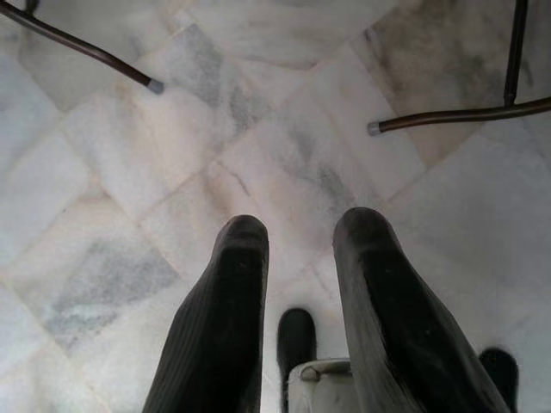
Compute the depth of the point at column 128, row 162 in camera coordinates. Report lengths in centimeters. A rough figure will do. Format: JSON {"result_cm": 71}
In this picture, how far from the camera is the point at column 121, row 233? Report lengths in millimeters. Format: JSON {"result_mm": 688}
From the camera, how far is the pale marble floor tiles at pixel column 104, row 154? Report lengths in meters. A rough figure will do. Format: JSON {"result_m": 0.71}
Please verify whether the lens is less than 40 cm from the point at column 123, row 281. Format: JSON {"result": false}
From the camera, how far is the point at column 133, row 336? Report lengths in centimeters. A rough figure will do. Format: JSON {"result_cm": 66}
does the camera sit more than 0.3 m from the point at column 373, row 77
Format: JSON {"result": true}
